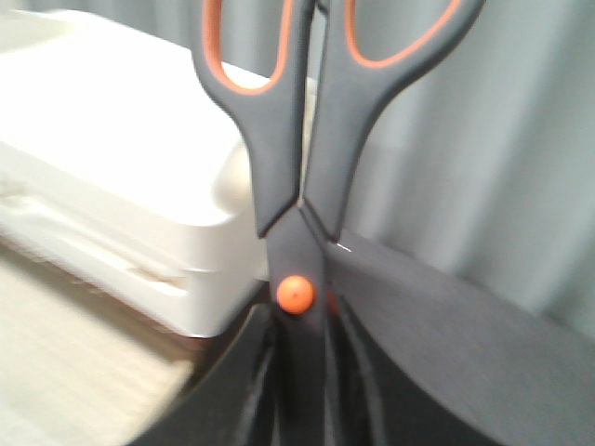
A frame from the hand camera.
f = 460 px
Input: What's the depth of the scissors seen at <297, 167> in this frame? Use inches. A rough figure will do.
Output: 4 in
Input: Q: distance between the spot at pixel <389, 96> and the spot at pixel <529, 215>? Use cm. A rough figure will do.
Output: 59 cm
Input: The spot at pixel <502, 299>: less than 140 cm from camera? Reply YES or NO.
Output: YES
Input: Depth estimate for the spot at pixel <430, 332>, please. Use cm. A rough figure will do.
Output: 64 cm
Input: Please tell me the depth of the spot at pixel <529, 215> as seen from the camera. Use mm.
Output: 610 mm
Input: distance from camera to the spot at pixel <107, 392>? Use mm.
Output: 365 mm
